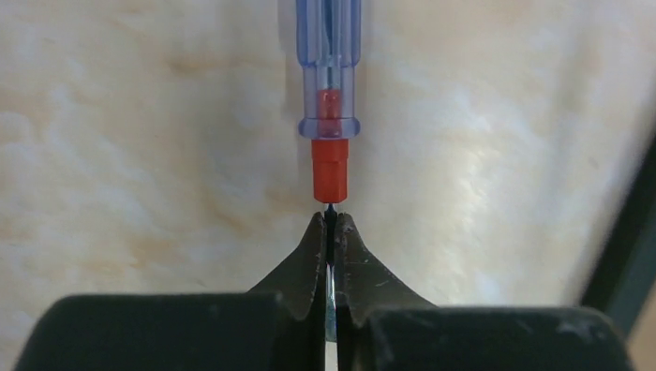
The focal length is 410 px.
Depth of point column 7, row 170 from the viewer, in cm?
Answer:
The z-distance from the camera to point column 7, row 170 is 14.6 cm.
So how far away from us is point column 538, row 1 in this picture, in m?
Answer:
From the lens, point column 538, row 1 is about 0.138 m away.
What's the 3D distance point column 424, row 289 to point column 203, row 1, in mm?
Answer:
Point column 424, row 289 and point column 203, row 1 are 136 mm apart.
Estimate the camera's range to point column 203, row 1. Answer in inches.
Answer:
In this image, the depth of point column 203, row 1 is roughly 5.3 in.
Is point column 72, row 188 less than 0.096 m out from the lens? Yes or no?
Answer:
no
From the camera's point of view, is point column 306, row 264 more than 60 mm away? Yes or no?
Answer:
yes
